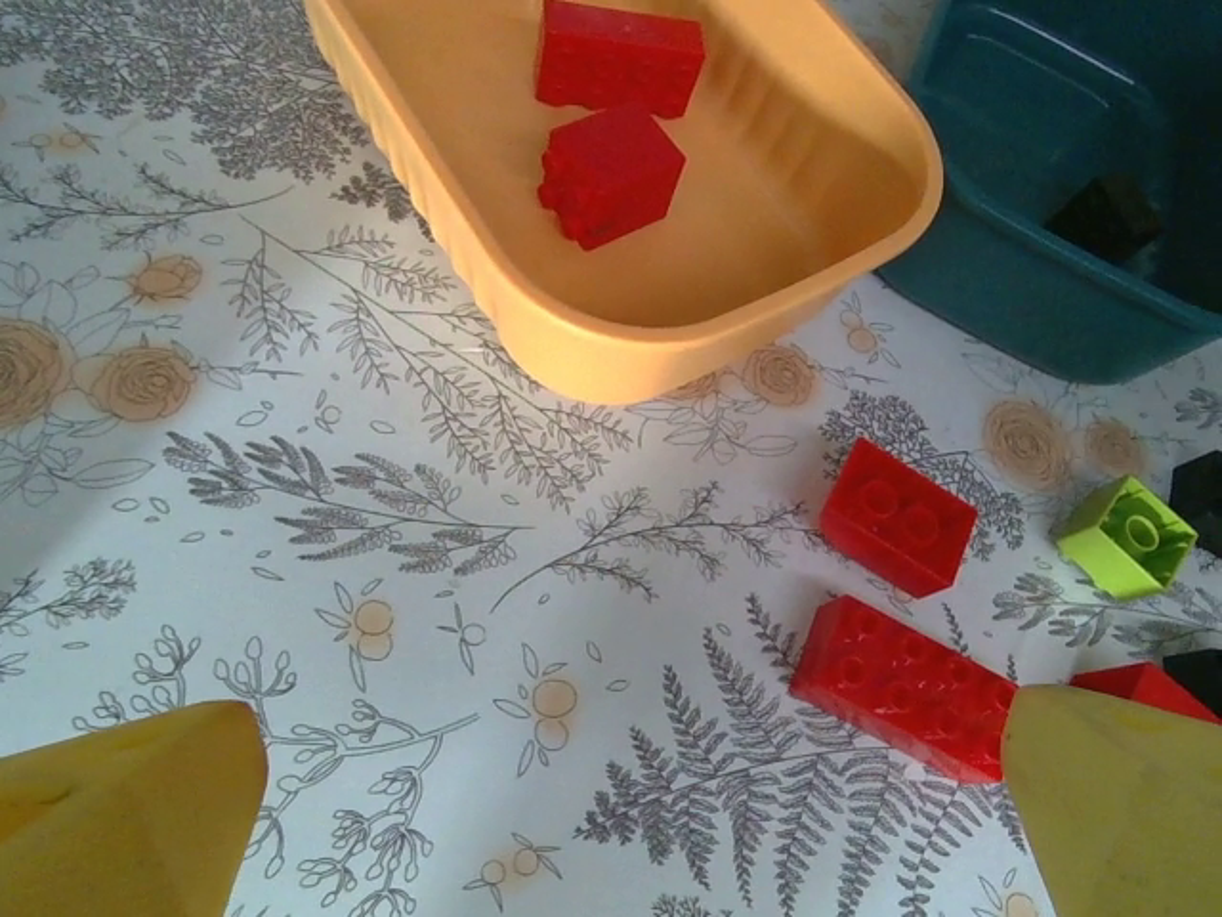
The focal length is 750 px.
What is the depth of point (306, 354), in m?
0.245
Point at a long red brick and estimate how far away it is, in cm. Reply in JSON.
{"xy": [902, 684], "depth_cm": 22.0}
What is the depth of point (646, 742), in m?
0.219
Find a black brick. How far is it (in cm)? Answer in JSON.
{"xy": [1108, 214], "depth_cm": 31.4}
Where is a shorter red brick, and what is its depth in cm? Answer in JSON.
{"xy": [898, 516], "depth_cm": 24.1}
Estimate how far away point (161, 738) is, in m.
0.080
